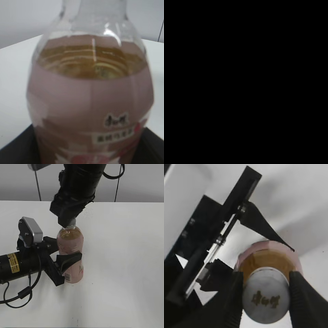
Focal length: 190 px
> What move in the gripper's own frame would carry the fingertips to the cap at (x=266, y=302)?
left by 0.001 m / down by 0.003 m / back by 0.012 m
